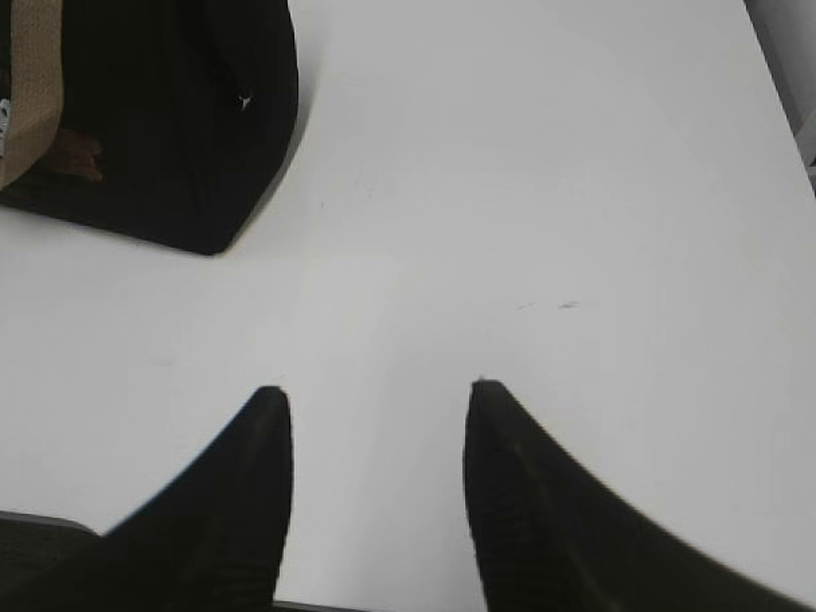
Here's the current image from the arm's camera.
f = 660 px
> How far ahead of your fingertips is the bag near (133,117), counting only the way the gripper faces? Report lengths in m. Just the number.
0.253
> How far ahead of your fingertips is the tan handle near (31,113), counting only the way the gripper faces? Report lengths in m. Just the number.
0.247
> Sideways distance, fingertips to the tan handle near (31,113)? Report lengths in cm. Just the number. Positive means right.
-17.1
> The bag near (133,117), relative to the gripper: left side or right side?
left
